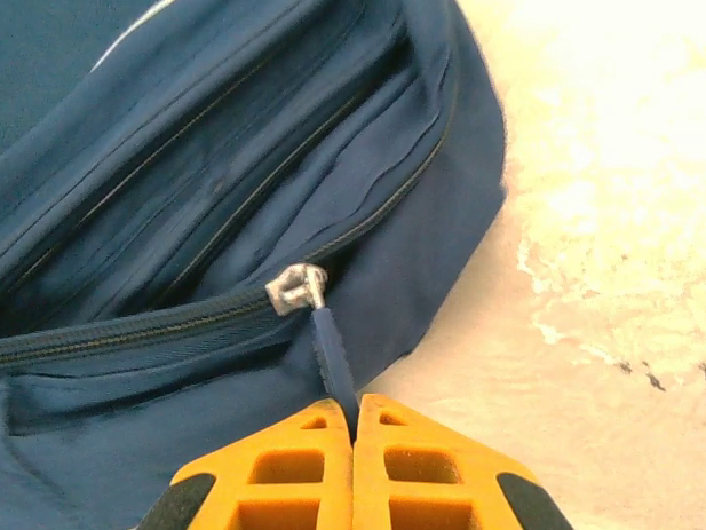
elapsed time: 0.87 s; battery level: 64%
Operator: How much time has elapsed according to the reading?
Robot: The elapsed time is 0.87 s.
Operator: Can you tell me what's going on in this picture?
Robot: A yellow-orange gripper is holding the pull tab of a zipper on a dark blue fabric bag that is partly open on a pale surface.
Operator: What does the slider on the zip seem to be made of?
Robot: Shiny metal
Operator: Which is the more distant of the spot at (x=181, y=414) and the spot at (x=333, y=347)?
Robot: the spot at (x=181, y=414)
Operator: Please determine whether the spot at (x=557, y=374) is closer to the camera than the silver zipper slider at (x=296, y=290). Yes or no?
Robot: no
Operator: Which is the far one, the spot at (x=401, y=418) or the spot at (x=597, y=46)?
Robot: the spot at (x=597, y=46)
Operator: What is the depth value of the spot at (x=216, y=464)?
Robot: 2.6 inches
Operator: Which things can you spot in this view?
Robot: There's a dark blue bag, a zipper with a metal slider and pull tab, orange gripper fingers and a pale, worn surface.
